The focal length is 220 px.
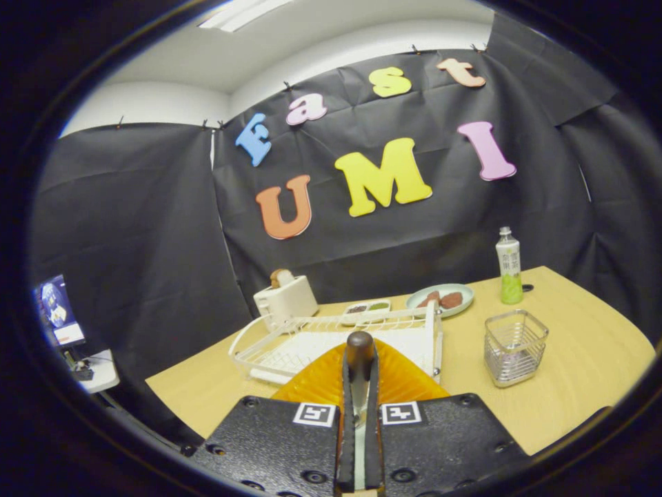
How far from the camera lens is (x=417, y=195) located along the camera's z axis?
810 mm

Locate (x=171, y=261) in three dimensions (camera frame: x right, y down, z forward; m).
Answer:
(-0.795, 0.064, 0.879)

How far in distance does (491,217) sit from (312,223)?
30.25 inches

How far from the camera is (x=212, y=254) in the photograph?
3.604 feet

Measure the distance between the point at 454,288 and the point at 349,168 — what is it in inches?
27.31

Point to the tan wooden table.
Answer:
[589, 359]

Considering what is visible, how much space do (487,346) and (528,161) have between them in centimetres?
89.4

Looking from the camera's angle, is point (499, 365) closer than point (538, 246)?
Yes

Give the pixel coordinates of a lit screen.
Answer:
(58, 311)

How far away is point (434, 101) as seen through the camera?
0.707 meters

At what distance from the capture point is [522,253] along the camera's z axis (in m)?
0.650

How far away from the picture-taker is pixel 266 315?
0.677 meters

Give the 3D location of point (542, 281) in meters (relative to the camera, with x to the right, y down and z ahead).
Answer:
(0.638, 0.116, 0.436)

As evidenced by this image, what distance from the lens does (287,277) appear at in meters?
0.771

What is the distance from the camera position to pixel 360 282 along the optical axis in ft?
3.083

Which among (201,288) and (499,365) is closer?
(499,365)

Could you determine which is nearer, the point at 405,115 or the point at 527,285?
the point at 527,285

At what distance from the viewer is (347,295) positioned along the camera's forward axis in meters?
0.967

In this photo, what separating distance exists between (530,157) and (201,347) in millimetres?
1848
